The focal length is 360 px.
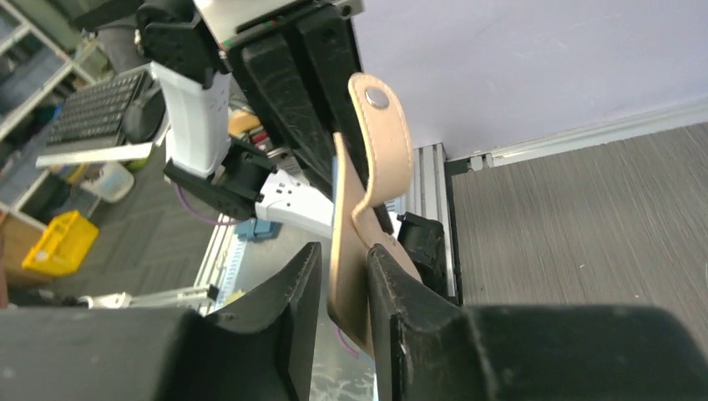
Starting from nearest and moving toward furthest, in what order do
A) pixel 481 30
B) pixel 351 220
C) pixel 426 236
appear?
1. pixel 351 220
2. pixel 426 236
3. pixel 481 30

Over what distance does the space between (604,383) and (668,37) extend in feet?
2.441

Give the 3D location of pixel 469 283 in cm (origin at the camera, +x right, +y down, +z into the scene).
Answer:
(18.7, 12.2, 56.0)

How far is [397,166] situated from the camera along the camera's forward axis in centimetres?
13.6

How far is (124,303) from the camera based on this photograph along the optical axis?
844 mm

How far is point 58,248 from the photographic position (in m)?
2.789

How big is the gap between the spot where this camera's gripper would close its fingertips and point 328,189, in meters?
0.090

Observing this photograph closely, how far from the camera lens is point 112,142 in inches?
22.46

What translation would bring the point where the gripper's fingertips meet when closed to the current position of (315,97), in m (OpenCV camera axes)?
(-0.015, -0.075, 0.043)

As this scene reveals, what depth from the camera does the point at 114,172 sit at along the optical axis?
316.5 cm

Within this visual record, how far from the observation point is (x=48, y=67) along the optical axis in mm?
3263

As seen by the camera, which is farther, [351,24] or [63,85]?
[63,85]

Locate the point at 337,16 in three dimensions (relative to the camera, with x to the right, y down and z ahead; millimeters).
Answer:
(-6, -91, 173)

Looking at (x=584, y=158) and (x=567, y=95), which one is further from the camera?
(x=567, y=95)

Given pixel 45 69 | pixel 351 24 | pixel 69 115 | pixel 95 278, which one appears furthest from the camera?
pixel 45 69

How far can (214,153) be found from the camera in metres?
0.420

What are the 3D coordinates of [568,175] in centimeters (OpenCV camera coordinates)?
(36.3, -4.8, 59.4)

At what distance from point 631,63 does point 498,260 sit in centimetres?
39.1

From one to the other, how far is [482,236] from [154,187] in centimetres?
311.5

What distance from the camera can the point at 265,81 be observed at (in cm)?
18.0

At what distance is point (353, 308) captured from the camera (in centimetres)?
12.2

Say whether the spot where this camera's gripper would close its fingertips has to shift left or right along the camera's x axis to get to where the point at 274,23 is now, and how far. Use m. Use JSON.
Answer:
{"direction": "left", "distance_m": 0.034}

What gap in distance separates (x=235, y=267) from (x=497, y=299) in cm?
54.9

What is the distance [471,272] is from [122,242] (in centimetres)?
293.2

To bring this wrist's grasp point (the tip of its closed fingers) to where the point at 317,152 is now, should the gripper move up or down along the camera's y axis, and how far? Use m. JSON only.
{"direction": "up", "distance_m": 0.047}

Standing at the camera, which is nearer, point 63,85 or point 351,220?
point 351,220

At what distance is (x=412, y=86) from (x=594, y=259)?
40.6cm
